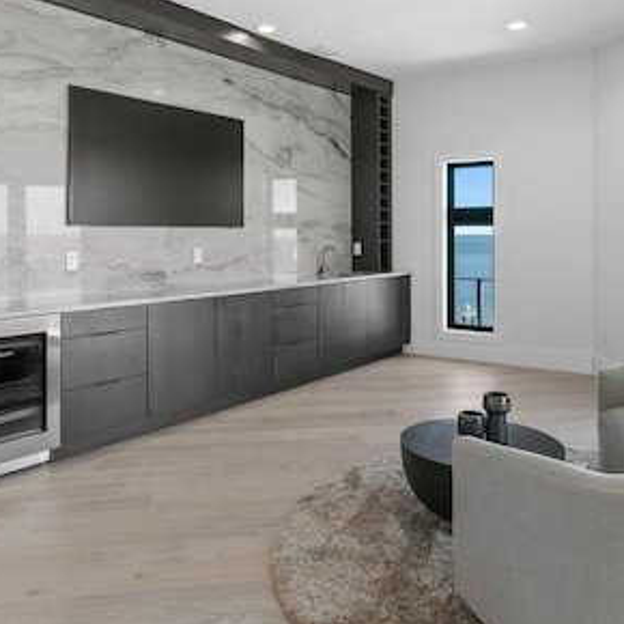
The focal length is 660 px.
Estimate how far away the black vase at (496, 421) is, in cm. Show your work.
Endpoints: (496, 390), (496, 443)
Actual size ≈ 20.8 cm
Apparent size = 443 − 390 = 53 px
Depth = focal length × actual size ÷ apparent size = 660 × 20.8 ÷ 53 = 259.0 cm
